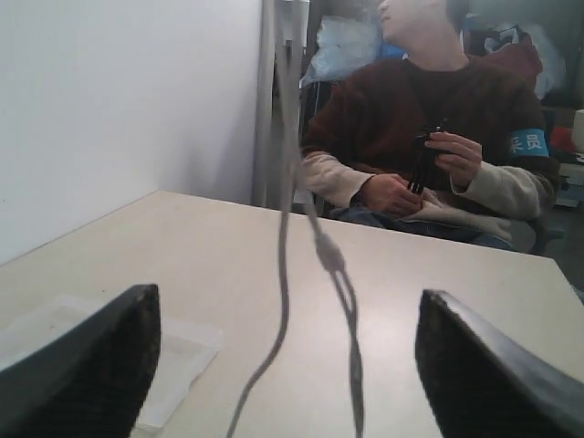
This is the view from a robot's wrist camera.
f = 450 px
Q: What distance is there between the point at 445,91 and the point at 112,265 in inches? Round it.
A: 33 inches
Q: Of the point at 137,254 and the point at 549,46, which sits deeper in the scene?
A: the point at 549,46
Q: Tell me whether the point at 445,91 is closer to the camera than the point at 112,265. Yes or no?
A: no
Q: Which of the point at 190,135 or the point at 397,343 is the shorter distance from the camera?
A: the point at 397,343
